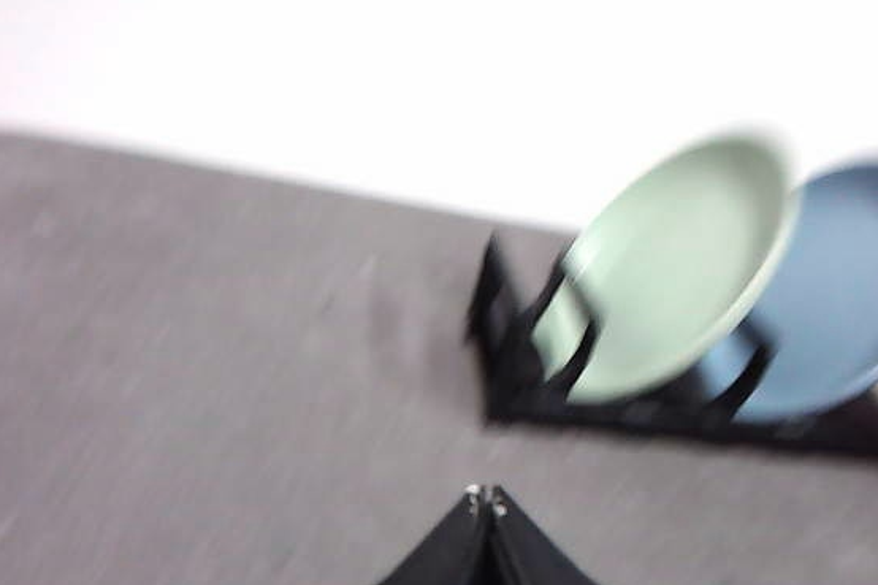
Please find the distance between the green plate at [680, 254] and the gripper's fingertips. I need it in mm. Answer in JSON. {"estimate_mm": 396}
I need to line up with the blue plate at [851, 300]. How far sideways (mm)? Answer in JSON. Count right as positive. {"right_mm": 237}
How far past the fingertips, in the pointing direction, is the blue plate at [851, 300] (mm)? Answer in JSON. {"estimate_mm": 339}
